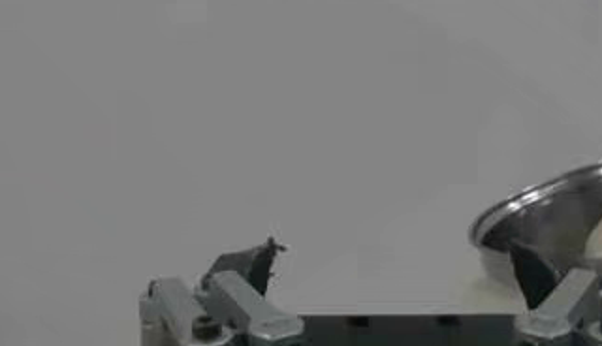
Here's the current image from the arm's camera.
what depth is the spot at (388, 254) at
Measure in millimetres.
693 millimetres
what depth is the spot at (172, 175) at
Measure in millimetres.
675 millimetres
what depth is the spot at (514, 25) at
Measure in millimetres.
658 millimetres
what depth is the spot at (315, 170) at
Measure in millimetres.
678 millimetres
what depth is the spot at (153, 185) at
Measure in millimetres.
676 millimetres
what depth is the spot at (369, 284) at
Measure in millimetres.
698 millimetres
